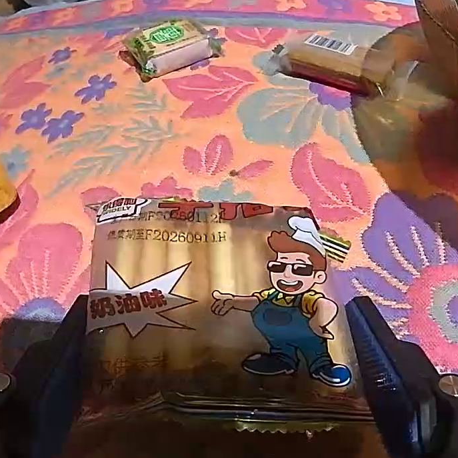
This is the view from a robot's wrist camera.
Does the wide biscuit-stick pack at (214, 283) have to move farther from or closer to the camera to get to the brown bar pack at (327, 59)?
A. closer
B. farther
B. farther
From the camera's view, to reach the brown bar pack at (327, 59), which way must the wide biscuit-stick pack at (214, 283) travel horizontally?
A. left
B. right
B. right
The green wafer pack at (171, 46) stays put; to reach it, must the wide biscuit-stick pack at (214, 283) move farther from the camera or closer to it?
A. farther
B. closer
A. farther
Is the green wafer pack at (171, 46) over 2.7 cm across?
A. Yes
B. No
A. Yes
